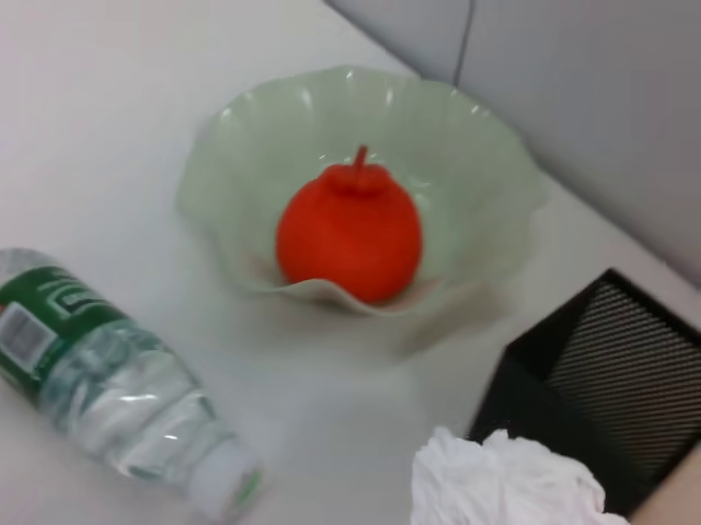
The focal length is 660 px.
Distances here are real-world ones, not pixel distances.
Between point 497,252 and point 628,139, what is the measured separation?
133mm

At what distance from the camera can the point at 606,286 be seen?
0.289m

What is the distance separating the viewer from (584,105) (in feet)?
1.541

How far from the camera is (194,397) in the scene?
30.7 centimetres

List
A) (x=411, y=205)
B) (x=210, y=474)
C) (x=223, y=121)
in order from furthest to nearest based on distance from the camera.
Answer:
(x=223, y=121)
(x=411, y=205)
(x=210, y=474)

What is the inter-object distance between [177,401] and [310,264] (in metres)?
0.108

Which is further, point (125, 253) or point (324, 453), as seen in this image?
point (125, 253)

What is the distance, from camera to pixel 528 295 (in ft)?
1.383

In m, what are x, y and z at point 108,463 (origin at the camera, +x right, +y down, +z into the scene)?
(-0.111, 0.089, 0.299)

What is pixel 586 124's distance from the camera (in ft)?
1.553

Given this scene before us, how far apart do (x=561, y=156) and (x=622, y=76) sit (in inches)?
3.19

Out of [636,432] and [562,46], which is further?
[562,46]

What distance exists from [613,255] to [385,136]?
179 mm

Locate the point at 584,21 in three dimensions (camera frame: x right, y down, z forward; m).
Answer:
(0.150, -0.161, 0.443)

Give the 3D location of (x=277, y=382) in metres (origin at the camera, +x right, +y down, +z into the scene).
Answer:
(-0.044, 0.065, 0.366)

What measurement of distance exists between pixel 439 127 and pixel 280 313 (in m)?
0.179

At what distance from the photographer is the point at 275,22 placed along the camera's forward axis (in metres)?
0.627

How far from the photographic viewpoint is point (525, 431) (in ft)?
0.870

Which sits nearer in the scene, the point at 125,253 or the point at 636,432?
the point at 636,432

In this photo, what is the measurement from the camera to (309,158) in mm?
477

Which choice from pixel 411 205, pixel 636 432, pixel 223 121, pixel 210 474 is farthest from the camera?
pixel 223 121

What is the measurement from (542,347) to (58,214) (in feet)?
1.059

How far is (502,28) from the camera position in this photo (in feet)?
1.649
